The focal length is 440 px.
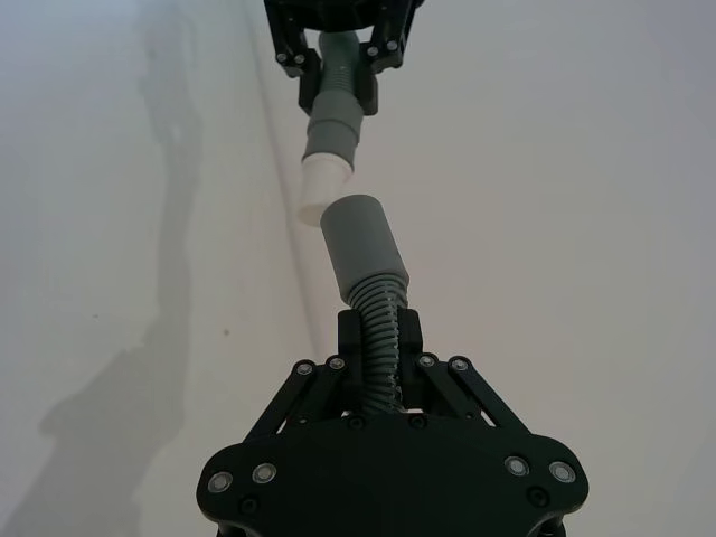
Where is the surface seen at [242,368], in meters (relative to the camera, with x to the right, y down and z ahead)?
(-0.085, 0.072, 0.316)

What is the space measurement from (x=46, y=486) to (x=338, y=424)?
162mm

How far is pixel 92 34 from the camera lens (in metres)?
0.34

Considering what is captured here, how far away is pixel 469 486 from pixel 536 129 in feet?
1.81

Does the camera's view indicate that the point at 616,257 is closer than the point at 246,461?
No

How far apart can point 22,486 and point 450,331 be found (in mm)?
377

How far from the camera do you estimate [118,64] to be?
1.121 feet

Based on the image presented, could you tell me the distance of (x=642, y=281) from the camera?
49.3cm

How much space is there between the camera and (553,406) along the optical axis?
1.436 ft

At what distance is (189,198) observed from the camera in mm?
330

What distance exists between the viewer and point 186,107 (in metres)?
0.38

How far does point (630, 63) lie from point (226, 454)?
0.71 metres

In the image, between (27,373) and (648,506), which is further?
(648,506)

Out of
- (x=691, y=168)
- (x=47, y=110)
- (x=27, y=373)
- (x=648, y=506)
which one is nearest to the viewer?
(x=27, y=373)

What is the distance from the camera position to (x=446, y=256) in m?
0.50

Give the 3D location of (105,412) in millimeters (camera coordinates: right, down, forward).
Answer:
(-131, 74, 224)

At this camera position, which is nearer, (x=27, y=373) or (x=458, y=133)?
(x=27, y=373)

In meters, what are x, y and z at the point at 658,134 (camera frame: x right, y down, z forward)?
(0.383, -0.172, 0.559)

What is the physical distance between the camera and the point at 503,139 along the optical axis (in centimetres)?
54.9

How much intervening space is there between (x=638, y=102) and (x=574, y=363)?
1.214ft

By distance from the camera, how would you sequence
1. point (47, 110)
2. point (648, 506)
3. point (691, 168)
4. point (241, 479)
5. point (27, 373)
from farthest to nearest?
point (691, 168) > point (648, 506) > point (47, 110) > point (27, 373) > point (241, 479)

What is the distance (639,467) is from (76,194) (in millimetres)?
521

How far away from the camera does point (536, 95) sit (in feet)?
1.89
